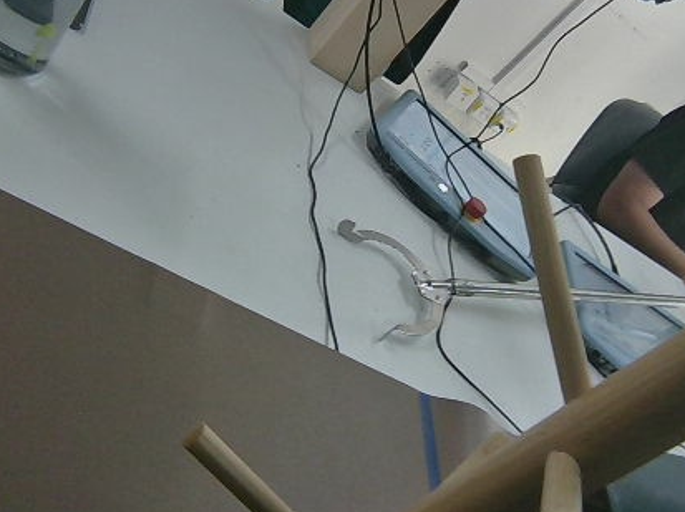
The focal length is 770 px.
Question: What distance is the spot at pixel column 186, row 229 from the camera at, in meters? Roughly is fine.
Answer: Roughly 0.71 meters from the viewpoint.

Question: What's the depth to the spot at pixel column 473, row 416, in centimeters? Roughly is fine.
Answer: Around 63 centimeters.

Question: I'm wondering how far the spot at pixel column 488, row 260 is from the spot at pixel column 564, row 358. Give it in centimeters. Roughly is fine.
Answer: About 81 centimeters apart.

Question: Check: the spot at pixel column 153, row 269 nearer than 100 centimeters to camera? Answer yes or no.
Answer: yes

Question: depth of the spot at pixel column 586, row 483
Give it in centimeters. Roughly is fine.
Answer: Roughly 23 centimeters from the viewpoint.

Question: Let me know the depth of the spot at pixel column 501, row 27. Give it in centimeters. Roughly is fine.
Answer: The camera is 251 centimeters from the spot at pixel column 501, row 27.

